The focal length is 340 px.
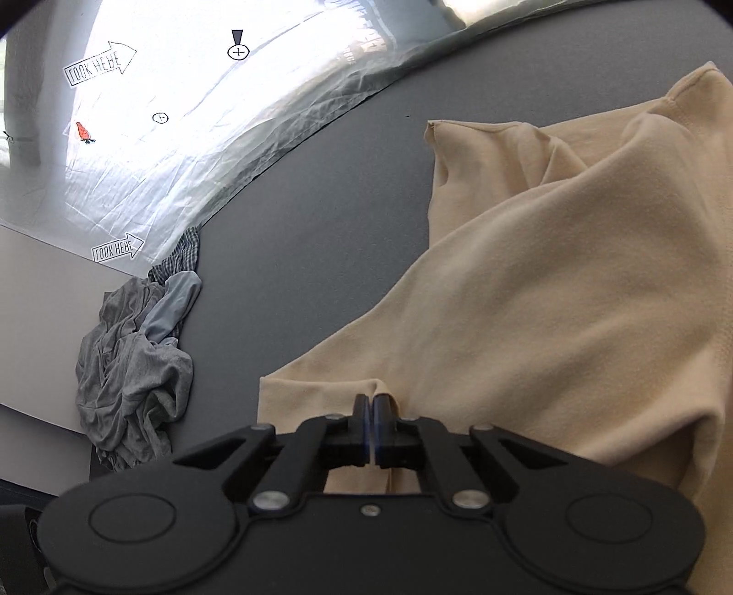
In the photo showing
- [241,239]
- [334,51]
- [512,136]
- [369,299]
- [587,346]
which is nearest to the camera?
[587,346]

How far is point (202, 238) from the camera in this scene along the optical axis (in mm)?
591

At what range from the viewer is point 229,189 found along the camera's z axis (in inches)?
20.79

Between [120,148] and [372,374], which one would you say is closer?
[372,374]

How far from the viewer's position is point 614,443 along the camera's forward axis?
0.248 feet

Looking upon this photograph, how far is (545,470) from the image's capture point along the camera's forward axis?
61 millimetres

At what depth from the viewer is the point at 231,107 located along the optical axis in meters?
0.38

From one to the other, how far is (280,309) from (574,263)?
0.778 feet

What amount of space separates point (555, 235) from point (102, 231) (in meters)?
0.86

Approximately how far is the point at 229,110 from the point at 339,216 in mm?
300

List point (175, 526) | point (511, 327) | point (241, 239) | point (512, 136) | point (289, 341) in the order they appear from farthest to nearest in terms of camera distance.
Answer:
point (241, 239), point (289, 341), point (512, 136), point (511, 327), point (175, 526)

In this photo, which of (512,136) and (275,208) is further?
(275,208)

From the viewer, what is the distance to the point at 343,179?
0.962 ft

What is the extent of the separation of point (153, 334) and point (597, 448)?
1.882ft

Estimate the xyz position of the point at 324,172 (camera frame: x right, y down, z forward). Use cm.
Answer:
(-5.1, -14.9, 32.3)

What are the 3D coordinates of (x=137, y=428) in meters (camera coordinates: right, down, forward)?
(-0.348, 0.161, 0.393)

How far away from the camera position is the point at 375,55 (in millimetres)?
299

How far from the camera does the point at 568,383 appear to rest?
0.316ft

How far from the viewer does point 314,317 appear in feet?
0.82

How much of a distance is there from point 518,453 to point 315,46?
1.377 ft

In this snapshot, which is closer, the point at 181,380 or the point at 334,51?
the point at 334,51

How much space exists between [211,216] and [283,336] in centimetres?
45.5

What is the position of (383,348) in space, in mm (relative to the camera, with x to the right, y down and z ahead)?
(4, 15, 169)
